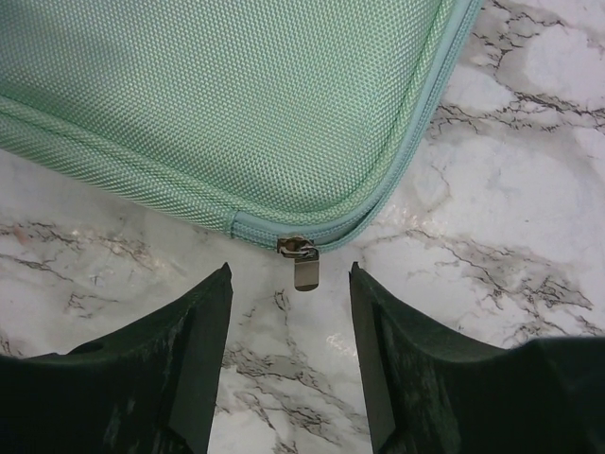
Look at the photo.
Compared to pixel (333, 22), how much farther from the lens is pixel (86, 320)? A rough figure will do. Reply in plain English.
My estimate is 3 inches.

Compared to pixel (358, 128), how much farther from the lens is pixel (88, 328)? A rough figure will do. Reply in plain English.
My estimate is 3 inches.

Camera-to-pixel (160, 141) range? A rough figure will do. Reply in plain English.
Maybe 5 inches.

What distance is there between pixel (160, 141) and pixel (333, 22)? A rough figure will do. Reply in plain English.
My estimate is 3 inches.

